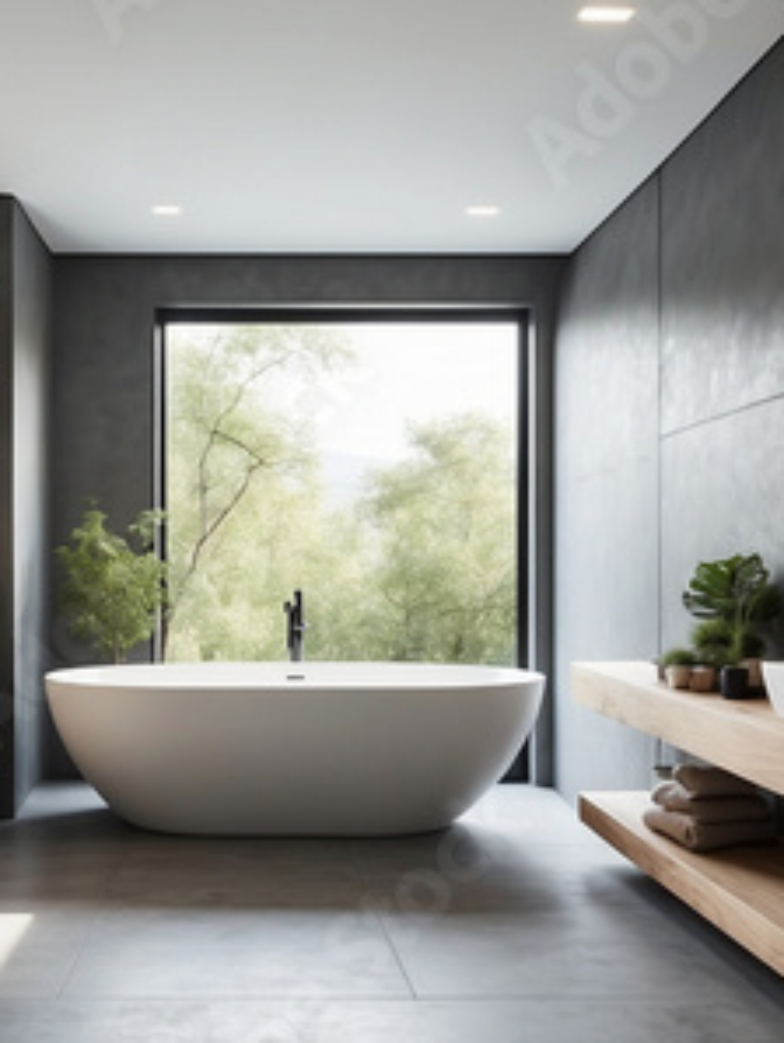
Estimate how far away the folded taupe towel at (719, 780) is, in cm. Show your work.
Edge pixels: (674, 782), (750, 782)
Physical size ≈ 23.5 cm
Size in pixels = 750 - 674 = 76 px
Focal length ≈ 1290 px
Depth = focal length * physical size / size in pixels = 1290 * 23.5 / 76 = 398.9 cm
